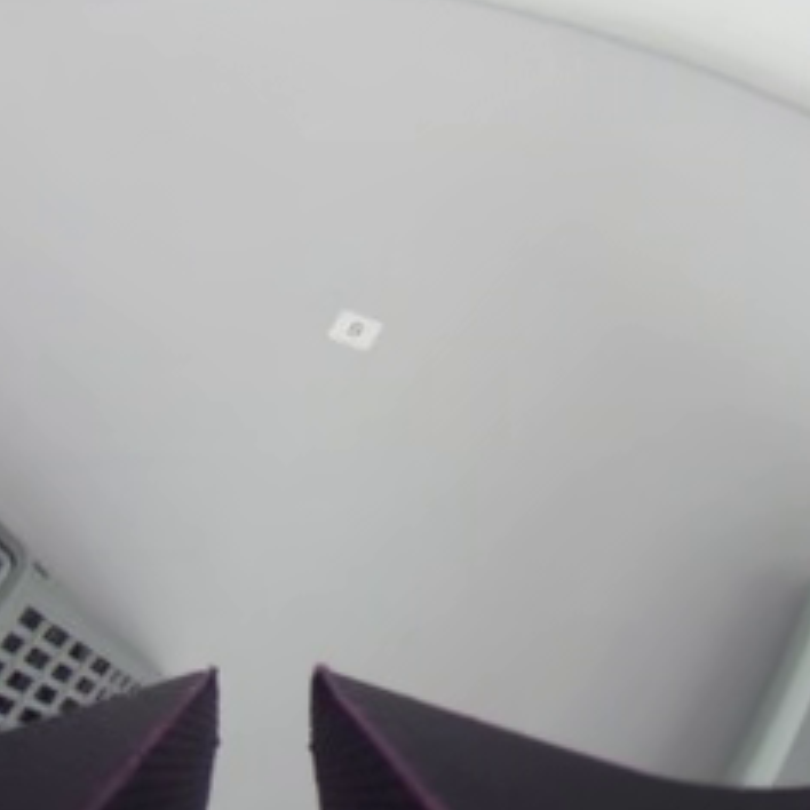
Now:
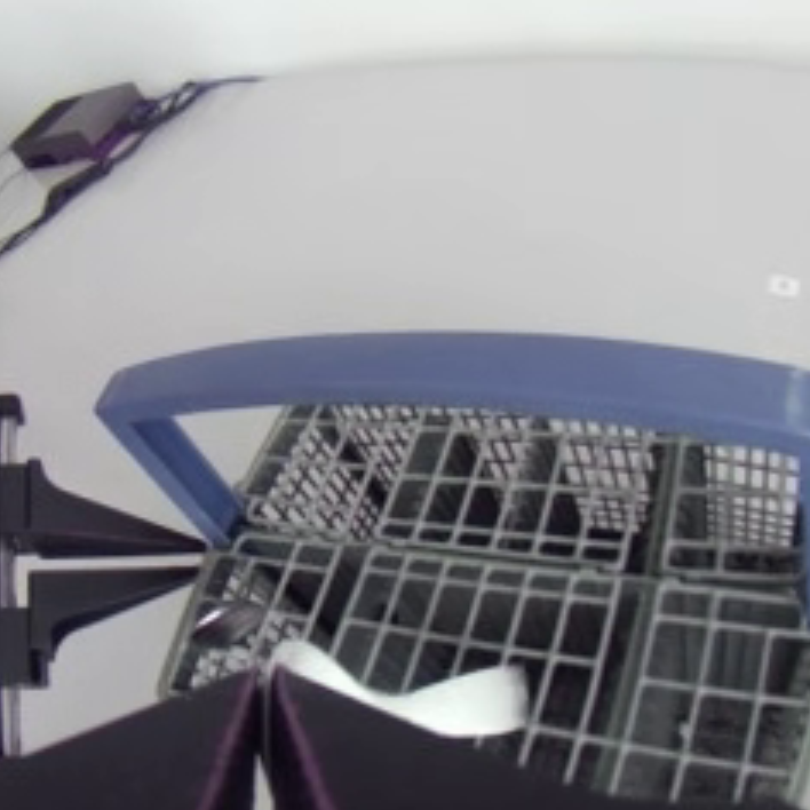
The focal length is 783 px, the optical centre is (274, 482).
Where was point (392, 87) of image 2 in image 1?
out of view
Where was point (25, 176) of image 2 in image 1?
out of view
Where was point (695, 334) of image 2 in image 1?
[199, 383]
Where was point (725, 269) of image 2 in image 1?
[280, 285]
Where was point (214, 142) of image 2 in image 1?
out of view
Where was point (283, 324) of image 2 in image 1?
out of view
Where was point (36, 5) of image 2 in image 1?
out of view
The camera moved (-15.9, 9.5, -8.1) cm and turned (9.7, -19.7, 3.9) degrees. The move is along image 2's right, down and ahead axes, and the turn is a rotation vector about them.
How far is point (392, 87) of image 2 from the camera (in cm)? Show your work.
Match in image 1: out of view, so can't triangulate
Depth ≈ 71.6 cm
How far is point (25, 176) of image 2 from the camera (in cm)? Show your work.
Match in image 1: out of view, so can't triangulate
Depth ≈ 113.2 cm
